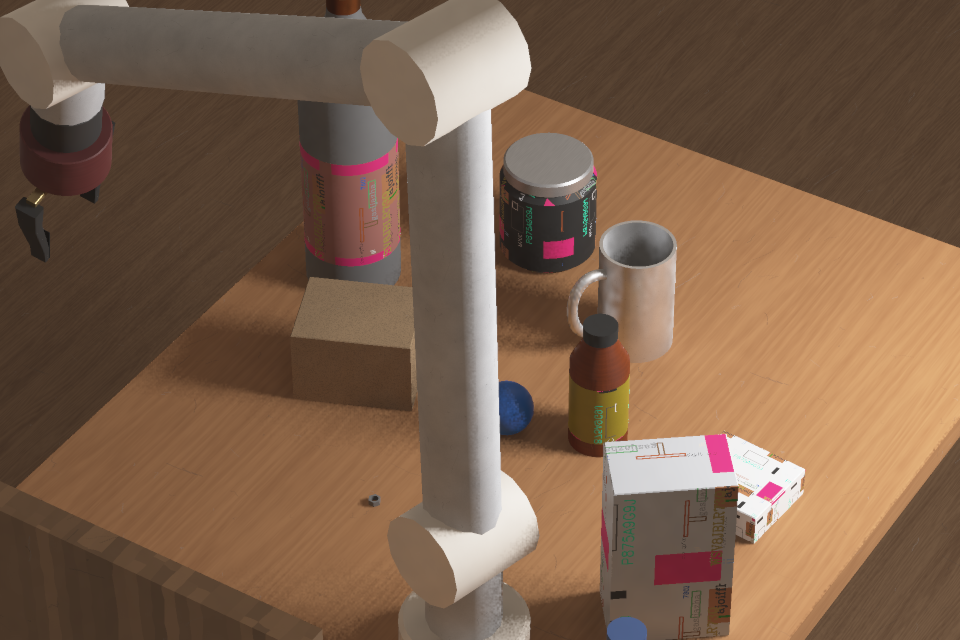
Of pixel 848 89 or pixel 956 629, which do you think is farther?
pixel 848 89

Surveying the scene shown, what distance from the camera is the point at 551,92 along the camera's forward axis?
438.6cm

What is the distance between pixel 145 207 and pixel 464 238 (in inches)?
76.88

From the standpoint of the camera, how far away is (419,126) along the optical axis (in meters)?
2.210

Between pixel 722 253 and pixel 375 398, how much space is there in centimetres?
38.4

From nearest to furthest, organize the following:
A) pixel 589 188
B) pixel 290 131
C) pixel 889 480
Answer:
1. pixel 889 480
2. pixel 589 188
3. pixel 290 131

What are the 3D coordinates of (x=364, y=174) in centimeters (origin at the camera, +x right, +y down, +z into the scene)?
(-10.2, -12.9, 283.8)

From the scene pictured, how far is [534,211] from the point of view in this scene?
290.5cm

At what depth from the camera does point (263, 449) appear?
2774 millimetres

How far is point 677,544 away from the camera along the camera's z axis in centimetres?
252.7

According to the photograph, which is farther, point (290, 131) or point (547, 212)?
point (290, 131)

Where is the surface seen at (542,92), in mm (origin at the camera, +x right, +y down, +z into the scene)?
(86, -312, 4386)

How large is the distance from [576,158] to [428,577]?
566mm

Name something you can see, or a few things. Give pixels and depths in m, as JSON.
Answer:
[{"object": "box", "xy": [669, 534], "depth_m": 2.519}]

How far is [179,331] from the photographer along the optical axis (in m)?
4.002

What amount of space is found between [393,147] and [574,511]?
1.243 feet

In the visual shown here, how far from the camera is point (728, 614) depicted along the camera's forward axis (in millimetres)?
2584

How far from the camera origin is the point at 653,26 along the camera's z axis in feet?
14.783
